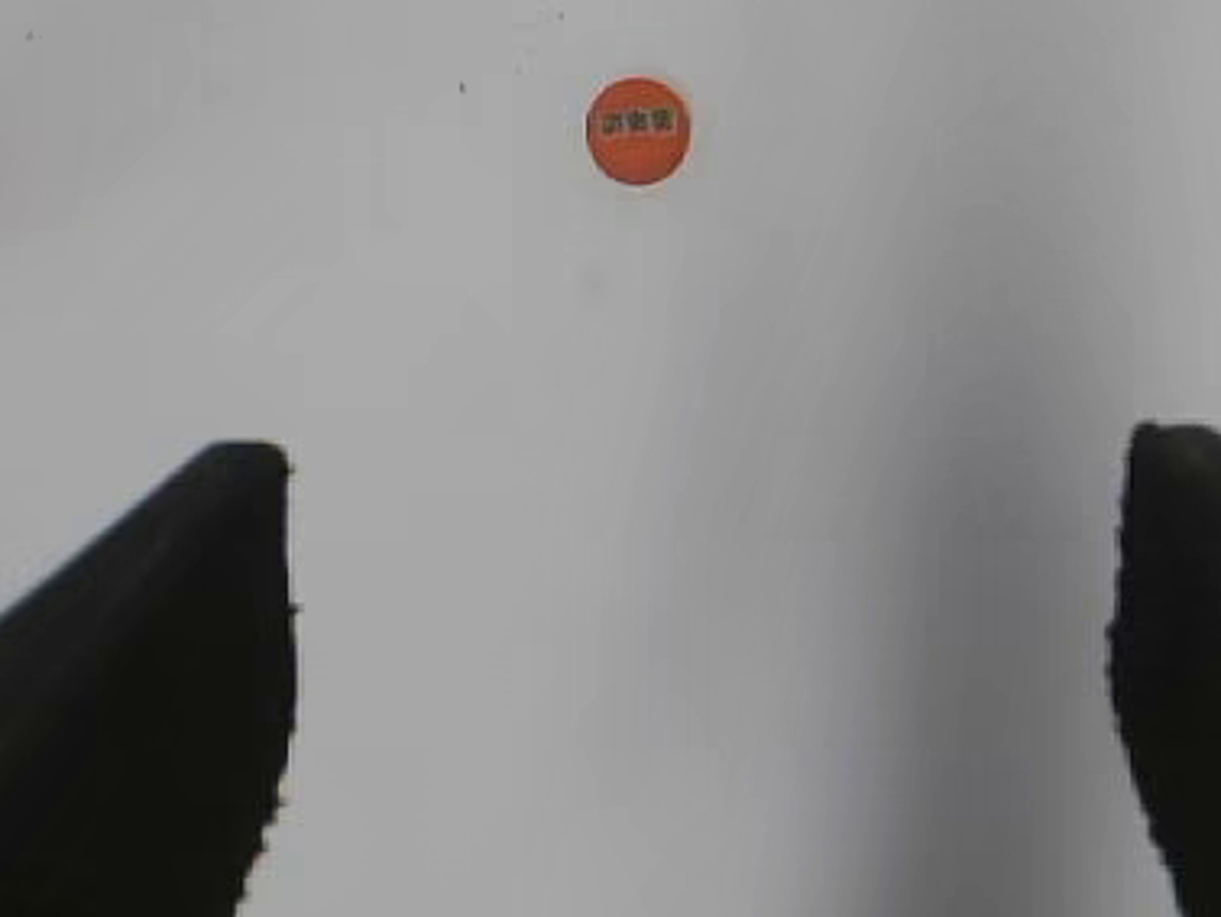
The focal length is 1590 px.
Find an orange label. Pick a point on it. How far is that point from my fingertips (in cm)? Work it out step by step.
Where the fingertips would meet: pixel (711, 558), depth: about 12.1 cm
Orange label: pixel (636, 118), depth: about 45.9 cm
Ahead = object depth - fingertip depth = 45.9 - 12.1 = 33.8 cm
Right of the fingertips: about -2.5 cm
Down from the fingertips: about -5.6 cm
Total distance = sqrt(ahead^2 + right^2 + down^2) = sqrt(33.8^2 + (-2.5)^2 + (-5.6)^2) = 34.4 cm
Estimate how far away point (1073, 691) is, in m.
0.421
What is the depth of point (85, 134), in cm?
46.7
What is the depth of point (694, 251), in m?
0.457
